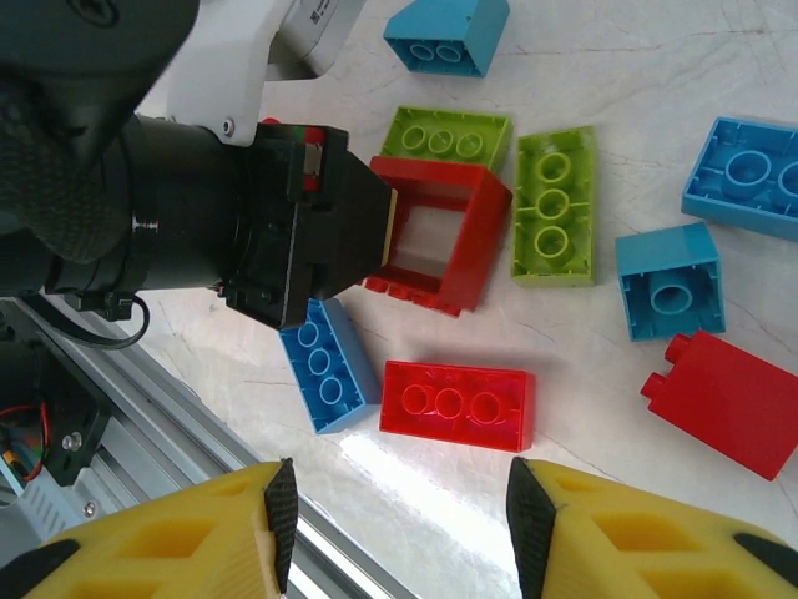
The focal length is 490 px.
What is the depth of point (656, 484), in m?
0.184
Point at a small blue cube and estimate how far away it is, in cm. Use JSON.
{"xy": [670, 281], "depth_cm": 17.2}
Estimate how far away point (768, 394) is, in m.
0.148
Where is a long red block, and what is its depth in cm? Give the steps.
Position in the image: (458, 403)
Edges: (455, 444), (461, 367)
Size in the image = √((461 - 455)² + (444 - 367)²) = 77 px
Real size ≈ 3.2 cm
Distance from the camera = focal length × real size / size in the image = 490 × 3.2 / 77 = 20.4 cm
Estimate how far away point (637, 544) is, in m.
0.071
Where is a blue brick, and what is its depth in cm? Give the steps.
Position in the image: (329, 368)
Edges: (294, 378), (364, 351)
Size in the image = √((364 - 294)² + (378 - 351)²) = 75 px
Real size ≈ 3.7 cm
Distance from the camera = focal length × real size / size in the image = 490 × 3.7 / 75 = 24.2 cm
